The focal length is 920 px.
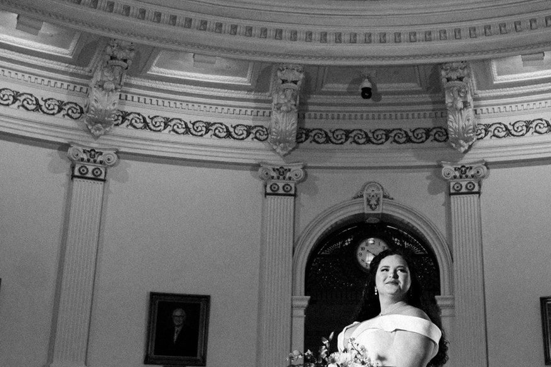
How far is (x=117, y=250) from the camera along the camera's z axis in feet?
40.8

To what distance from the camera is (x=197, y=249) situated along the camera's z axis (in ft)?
41.7

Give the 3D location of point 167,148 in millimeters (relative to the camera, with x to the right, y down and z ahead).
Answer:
(-1490, -495, 12914)

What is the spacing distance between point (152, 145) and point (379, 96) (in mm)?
3351

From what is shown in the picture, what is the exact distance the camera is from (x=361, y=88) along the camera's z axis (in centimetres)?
1317

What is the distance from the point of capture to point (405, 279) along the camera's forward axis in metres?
4.60

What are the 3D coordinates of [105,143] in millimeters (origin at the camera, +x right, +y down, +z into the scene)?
(-2296, -545, 12690)

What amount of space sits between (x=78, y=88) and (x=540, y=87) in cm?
641

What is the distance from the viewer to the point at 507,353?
39.6ft

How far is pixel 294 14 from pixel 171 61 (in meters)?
1.93

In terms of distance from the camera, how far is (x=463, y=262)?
41.0ft

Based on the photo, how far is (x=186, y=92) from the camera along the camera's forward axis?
43.1ft

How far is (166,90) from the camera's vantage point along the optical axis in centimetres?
1308

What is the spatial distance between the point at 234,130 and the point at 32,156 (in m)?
2.77

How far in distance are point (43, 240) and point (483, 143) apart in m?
6.11

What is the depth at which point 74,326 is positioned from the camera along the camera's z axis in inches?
471

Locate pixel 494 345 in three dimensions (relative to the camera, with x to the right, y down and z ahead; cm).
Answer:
(292, 215, 1213)

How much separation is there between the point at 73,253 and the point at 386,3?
525 centimetres
